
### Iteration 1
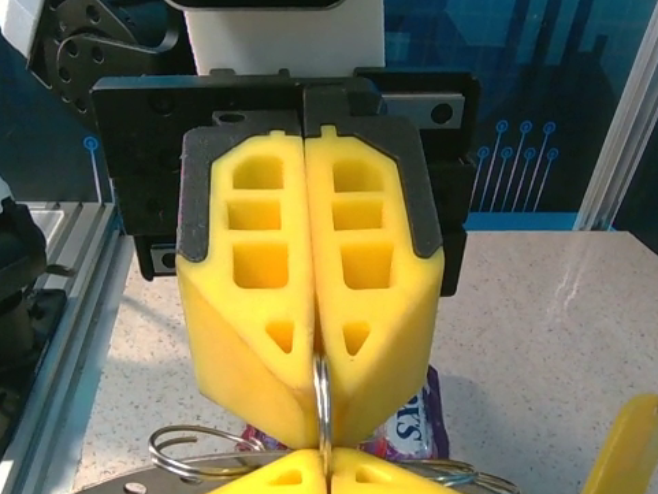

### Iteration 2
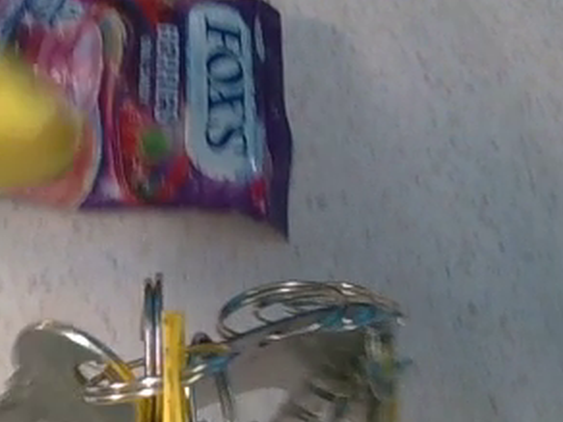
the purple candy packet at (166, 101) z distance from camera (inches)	13.4
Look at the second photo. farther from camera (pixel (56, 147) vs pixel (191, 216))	pixel (191, 216)
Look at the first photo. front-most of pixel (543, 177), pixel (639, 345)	pixel (639, 345)
